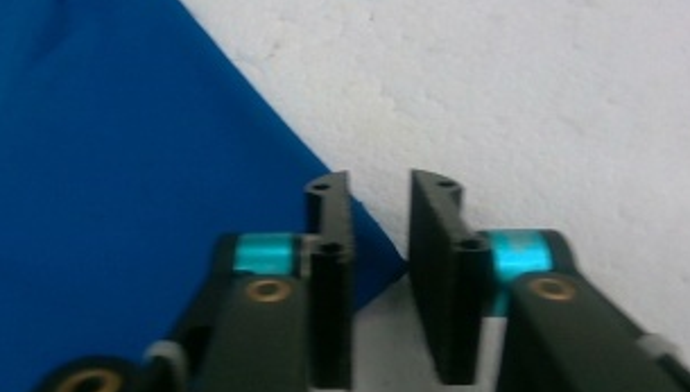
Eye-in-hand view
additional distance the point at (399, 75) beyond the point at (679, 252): 3.1 cm
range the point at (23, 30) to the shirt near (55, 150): 5.2 cm
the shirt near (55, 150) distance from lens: 13.3 cm
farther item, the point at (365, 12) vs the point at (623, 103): the point at (365, 12)
